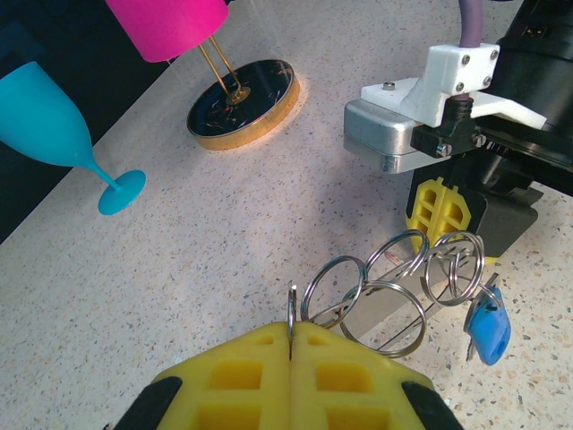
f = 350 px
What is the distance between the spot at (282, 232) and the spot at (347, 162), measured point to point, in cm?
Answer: 9.1
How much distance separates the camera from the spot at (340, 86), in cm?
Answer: 40.7
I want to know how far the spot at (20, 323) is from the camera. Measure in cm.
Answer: 38.0
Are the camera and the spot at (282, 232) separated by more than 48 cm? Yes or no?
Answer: no
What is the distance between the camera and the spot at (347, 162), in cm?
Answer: 32.8
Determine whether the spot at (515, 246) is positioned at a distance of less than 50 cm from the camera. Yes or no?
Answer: yes
